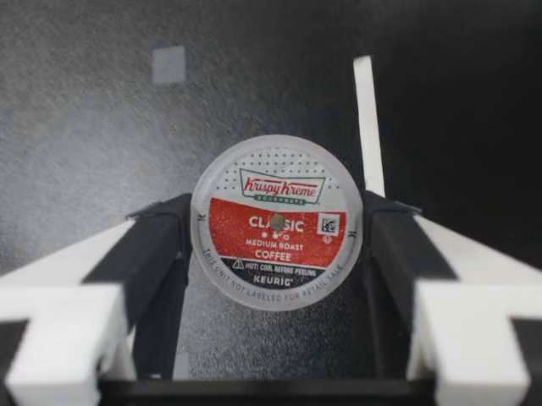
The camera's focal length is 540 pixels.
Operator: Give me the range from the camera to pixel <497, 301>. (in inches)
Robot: About 2.6 in
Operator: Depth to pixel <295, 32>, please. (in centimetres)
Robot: About 29.7 cm
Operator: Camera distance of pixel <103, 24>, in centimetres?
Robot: About 31.6 cm
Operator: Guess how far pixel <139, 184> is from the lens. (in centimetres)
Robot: About 28.7 cm
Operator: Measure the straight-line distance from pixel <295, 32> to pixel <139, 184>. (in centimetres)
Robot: About 11.9 cm
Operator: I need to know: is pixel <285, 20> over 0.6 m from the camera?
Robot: No
